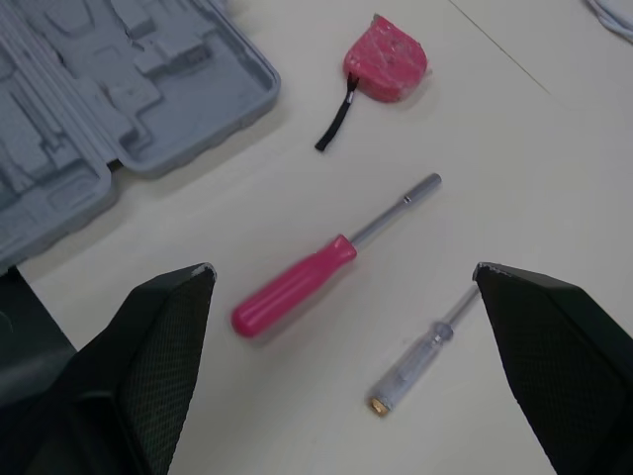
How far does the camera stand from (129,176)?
9.96 inches

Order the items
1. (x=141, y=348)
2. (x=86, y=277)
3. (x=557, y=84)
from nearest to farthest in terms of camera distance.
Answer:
1. (x=141, y=348)
2. (x=86, y=277)
3. (x=557, y=84)

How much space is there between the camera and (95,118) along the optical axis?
0.236 meters

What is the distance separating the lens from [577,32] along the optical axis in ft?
1.204

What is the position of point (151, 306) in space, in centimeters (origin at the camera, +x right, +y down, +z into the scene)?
(-3.0, 1.2, 7.0)

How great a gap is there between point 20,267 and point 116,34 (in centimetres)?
17.4

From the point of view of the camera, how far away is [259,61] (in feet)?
0.879

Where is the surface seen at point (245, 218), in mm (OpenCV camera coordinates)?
(-49, -15, 263)

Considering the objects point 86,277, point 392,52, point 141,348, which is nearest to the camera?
point 141,348

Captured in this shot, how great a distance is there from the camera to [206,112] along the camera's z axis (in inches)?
10.45

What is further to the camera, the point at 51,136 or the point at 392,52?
the point at 392,52

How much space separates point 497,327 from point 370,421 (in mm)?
167

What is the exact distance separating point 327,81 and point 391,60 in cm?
5.1

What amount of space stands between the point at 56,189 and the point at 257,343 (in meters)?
0.155

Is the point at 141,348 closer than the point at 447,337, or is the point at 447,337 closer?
the point at 141,348

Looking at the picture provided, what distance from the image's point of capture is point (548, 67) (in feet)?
1.142

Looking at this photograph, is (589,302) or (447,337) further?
(447,337)

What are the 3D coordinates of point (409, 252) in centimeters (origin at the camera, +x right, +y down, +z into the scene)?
(6.6, 0.9, 27.8)

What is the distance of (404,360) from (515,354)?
0.574 ft

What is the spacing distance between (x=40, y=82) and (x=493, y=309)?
0.283m

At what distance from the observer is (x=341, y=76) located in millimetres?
309

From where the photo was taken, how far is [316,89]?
0.301m

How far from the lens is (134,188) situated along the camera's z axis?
25.2 centimetres
